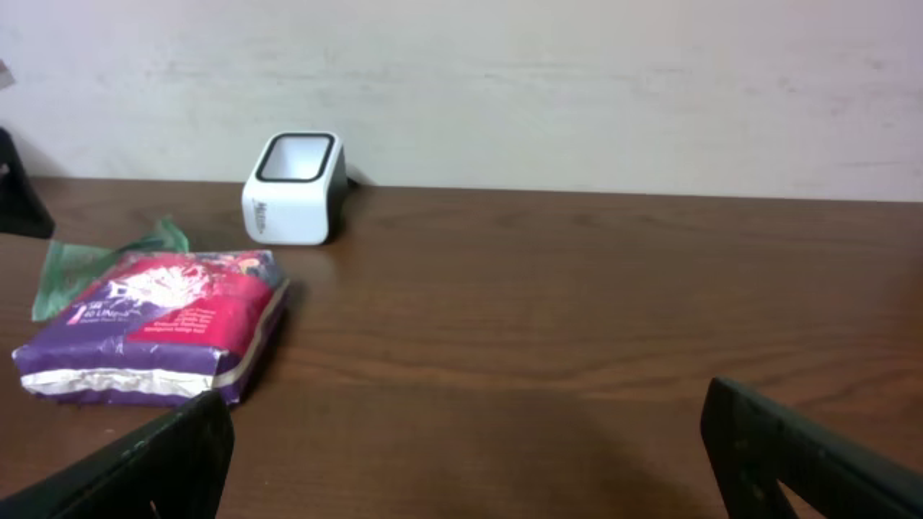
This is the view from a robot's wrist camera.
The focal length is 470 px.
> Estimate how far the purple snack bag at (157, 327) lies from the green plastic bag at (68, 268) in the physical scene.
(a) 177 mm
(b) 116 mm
(a)
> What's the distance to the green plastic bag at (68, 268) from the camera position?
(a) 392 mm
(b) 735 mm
(a)
